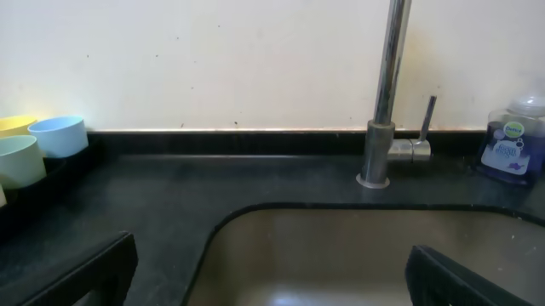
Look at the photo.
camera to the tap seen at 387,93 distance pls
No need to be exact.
I'd estimate 39 cm.

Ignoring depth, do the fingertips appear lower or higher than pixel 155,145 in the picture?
In the picture, the fingertips appear lower than pixel 155,145.

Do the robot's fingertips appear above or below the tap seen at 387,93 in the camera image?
The robot's fingertips appear below the tap seen at 387,93 in the camera image.

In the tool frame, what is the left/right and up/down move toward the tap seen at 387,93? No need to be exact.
Move 16 cm right and 3 cm down.

